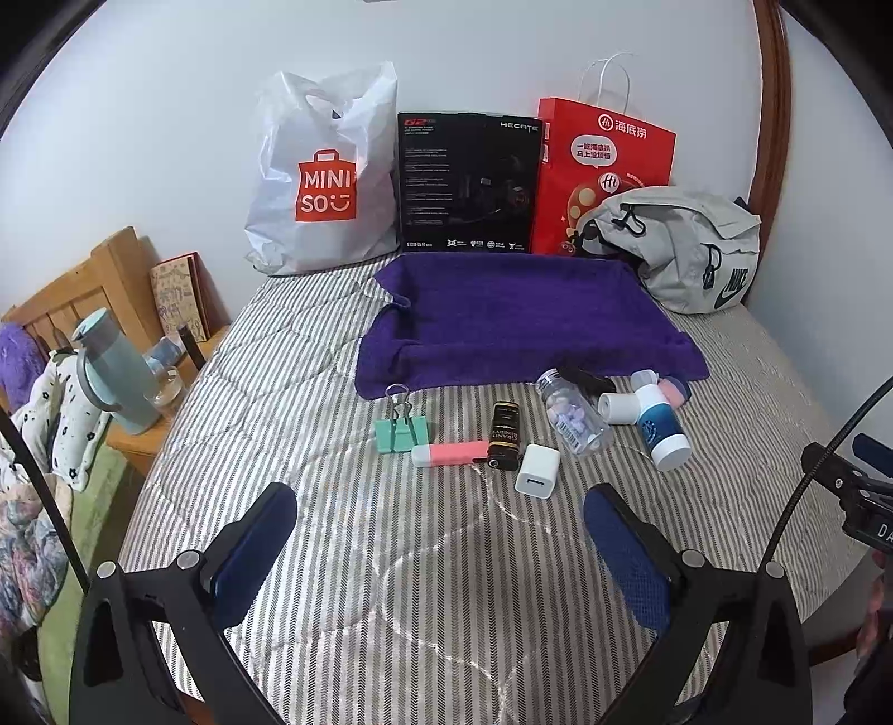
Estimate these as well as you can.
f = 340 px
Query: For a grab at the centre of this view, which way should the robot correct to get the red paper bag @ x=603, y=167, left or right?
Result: right
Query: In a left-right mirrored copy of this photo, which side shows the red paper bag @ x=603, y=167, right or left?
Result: left
